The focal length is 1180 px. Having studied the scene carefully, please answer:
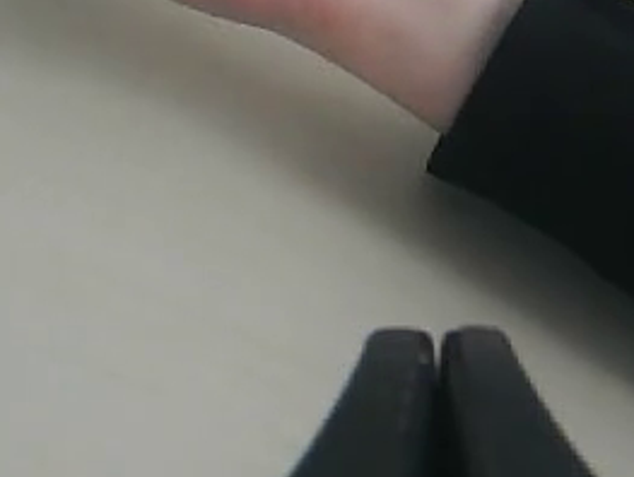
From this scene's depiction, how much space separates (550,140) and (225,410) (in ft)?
0.40

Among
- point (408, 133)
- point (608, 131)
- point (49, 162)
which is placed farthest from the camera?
point (408, 133)

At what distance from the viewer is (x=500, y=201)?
1.217ft

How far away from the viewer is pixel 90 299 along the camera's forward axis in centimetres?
36.2

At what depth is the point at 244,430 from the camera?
350mm

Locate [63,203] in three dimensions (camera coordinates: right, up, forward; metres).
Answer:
(-0.078, 0.012, 0.381)

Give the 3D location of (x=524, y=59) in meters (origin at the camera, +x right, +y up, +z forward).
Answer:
(0.060, 0.052, 0.340)

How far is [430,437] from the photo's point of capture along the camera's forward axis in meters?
0.10

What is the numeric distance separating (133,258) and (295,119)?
91 mm

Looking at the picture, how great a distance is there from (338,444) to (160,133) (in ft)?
1.07

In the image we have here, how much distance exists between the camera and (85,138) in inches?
15.76

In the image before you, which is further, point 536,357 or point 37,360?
point 536,357

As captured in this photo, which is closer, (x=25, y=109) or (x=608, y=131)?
(x=608, y=131)

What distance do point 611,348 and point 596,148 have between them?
0.322 feet

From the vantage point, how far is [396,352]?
11.2 centimetres

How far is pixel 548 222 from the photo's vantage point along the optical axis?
36.6 cm

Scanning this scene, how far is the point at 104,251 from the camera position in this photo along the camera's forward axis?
0.37m

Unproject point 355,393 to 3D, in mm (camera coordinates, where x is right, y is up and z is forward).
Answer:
(3, -13, 103)

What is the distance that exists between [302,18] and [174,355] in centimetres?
10.5

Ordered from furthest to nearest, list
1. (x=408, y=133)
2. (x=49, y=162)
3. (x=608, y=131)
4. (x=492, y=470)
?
(x=408, y=133) > (x=49, y=162) > (x=608, y=131) > (x=492, y=470)

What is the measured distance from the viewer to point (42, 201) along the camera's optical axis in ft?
1.24

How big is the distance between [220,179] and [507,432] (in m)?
0.32

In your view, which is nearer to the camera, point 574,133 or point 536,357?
point 574,133
